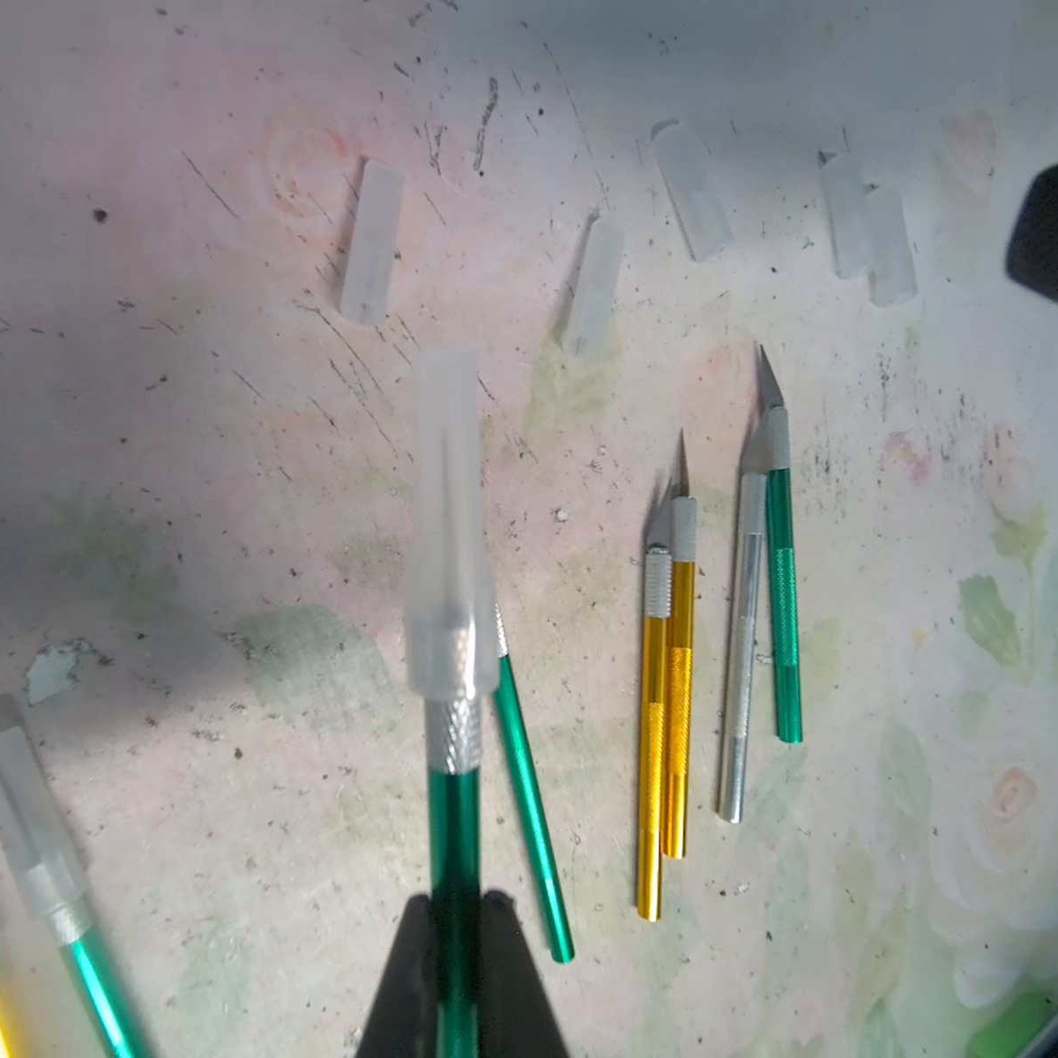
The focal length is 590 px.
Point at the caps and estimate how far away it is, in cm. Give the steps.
Location: (375, 243)
Endpoints: (359, 323), (386, 163)
Size in pixels = sqrt((386 - 359)^2 + (323 - 163)^2) = 162 px
Actual size: about 4.3 cm
Depth = focal length * actual size / size in pixels = 590 * 4.3 / 162 = 15.7 cm
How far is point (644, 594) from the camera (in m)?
0.196
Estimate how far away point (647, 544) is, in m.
0.196
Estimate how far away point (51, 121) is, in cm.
13.9
